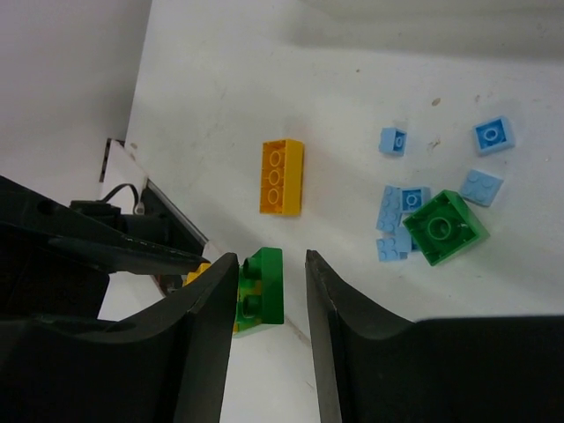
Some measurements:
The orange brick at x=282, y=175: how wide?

About 1.5 inches.

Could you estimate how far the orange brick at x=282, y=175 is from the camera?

About 11.5 inches.

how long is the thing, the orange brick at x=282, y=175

About 2.5 inches.

